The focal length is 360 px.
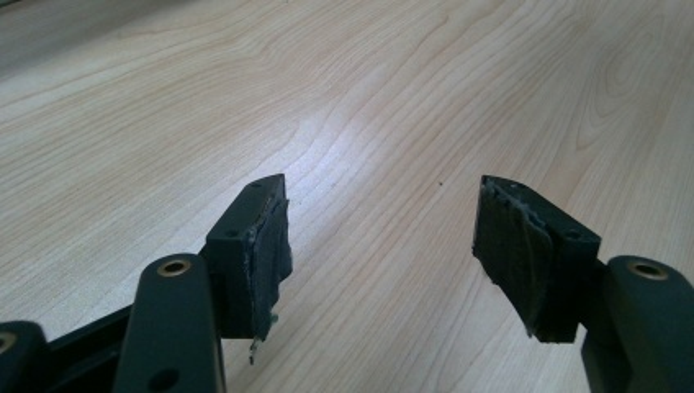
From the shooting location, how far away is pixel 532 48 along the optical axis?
0.271 m

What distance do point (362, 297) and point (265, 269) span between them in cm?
8.3

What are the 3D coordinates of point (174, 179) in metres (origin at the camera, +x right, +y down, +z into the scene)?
(-0.076, -0.008, 0.156)

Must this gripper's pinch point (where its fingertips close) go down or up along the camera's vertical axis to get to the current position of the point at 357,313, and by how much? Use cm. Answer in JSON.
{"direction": "down", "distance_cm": 4.3}

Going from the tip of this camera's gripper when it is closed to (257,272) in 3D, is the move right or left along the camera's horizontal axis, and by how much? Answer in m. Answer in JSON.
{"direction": "left", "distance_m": 0.029}

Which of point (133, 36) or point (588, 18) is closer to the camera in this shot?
point (133, 36)

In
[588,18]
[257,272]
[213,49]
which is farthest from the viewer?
[588,18]

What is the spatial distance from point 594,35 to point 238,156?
321mm

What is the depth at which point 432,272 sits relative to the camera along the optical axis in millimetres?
171

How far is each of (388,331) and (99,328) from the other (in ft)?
0.377

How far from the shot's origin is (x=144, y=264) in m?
0.139

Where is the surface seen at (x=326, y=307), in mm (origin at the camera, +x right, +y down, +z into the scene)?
(-9, 47, 151)

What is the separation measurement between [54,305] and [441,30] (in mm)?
262

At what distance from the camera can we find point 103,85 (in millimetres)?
165

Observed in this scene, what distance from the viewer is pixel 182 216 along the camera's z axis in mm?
150

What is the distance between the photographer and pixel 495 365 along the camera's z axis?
0.524ft

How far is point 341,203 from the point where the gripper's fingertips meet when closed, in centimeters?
6.1

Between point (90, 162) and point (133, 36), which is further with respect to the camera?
point (133, 36)

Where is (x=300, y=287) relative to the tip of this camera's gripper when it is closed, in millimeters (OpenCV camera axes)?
(-30, 31, 38)

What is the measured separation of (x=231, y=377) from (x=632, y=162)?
283 mm

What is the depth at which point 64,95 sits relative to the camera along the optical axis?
158mm

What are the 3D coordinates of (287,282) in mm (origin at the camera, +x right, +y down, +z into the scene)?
(-25, 36, 150)

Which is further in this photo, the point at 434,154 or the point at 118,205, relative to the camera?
the point at 434,154

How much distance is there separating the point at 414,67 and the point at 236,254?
192 mm

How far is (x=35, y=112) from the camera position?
0.151m

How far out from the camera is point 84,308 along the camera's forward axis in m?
0.127

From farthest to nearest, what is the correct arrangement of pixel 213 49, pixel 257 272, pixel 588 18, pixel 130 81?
pixel 588 18 > pixel 213 49 > pixel 130 81 > pixel 257 272
